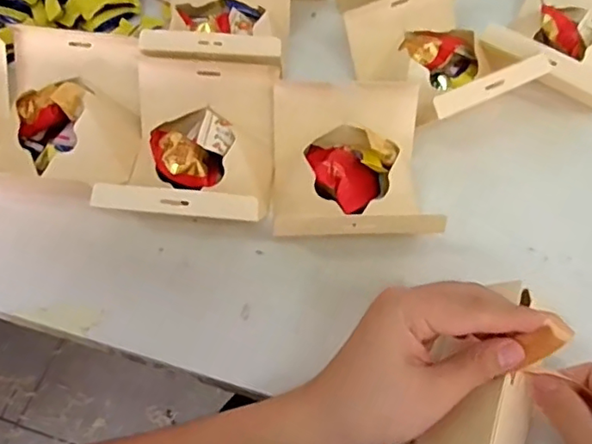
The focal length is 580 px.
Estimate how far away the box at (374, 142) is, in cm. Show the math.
Opposite edges: (272, 220), (445, 220)
True size ≈ 14.8 cm
Size in the image = 445 - 272 = 173 px
Depth = focal length * true size / size in the image = 580 * 14.8 / 173 = 49.6 cm
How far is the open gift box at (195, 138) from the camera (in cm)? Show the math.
Opposite edges: (93, 187), (271, 186)
True size ≈ 15.4 cm
Size in the image = sqrt((271 - 93)^2 + (187 - 186)^2) = 178 px
Depth = focal length * true size / size in the image = 580 * 15.4 / 178 = 50.2 cm
